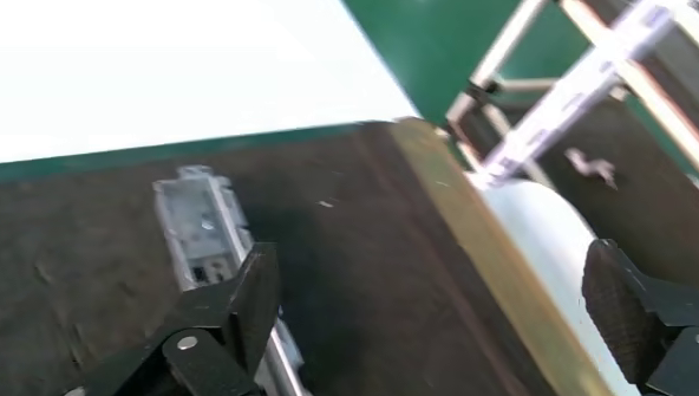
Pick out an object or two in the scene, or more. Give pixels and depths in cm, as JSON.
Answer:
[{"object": "brass-coloured edge strip", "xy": [496, 285], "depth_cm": 34.0}]

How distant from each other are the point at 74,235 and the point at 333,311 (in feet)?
0.439

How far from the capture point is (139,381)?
104 mm

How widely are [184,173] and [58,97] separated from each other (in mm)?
91

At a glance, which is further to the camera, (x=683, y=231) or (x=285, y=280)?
(x=683, y=231)

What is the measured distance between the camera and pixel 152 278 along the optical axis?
26.1cm

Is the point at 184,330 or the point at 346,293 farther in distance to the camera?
the point at 346,293

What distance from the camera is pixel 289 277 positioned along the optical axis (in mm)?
291

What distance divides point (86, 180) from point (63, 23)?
0.412 feet

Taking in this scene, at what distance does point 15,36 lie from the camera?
0.323 metres

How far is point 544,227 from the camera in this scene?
446mm

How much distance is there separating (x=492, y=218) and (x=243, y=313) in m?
0.276

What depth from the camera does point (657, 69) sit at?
775mm

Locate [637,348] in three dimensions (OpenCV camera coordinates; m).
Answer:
(0.072, 0.038, 0.120)

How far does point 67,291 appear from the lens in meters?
0.243

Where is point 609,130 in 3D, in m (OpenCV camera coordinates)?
(0.693, -0.180, 1.319)

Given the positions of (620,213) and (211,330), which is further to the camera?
(620,213)

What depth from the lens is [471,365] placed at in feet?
0.994
